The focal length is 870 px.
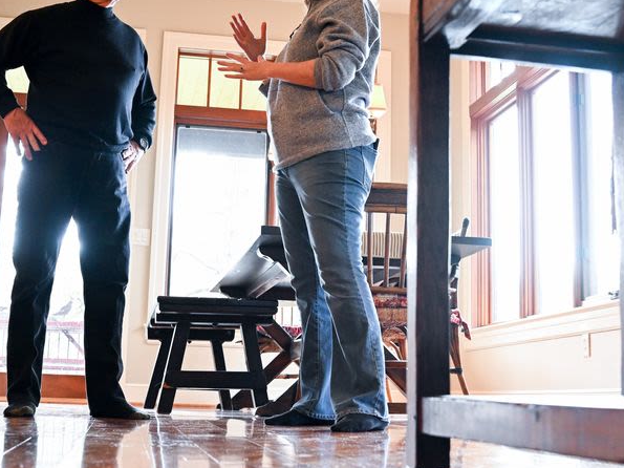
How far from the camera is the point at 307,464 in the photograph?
40.7 inches

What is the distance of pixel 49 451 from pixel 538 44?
32.2 inches

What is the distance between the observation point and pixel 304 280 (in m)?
2.19

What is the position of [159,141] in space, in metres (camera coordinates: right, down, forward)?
(-1.08, -0.65, 6.09)

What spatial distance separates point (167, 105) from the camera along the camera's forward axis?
614 centimetres

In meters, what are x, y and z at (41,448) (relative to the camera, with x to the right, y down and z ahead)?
(-0.36, 0.29, 1.14)

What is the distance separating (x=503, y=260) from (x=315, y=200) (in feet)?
13.9

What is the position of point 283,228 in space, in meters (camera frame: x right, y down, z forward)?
(-0.07, -0.01, 2.18)

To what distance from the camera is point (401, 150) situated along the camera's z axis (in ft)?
21.1

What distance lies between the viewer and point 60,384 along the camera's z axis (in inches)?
229

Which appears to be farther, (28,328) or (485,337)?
(485,337)

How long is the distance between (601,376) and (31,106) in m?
3.19

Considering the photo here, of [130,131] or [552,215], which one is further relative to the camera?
[552,215]

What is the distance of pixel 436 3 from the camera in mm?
1015

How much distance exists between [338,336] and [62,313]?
4.43 meters

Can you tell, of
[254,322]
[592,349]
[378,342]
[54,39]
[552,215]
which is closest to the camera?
[378,342]

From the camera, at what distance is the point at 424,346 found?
1.02 m

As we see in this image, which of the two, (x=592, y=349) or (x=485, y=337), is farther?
(x=485, y=337)

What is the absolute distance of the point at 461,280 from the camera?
641cm

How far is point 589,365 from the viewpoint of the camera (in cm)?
448

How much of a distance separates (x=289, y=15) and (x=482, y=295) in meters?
2.48

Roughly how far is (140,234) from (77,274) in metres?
0.56

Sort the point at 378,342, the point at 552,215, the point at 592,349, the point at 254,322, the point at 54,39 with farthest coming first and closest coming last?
the point at 552,215
the point at 592,349
the point at 254,322
the point at 54,39
the point at 378,342
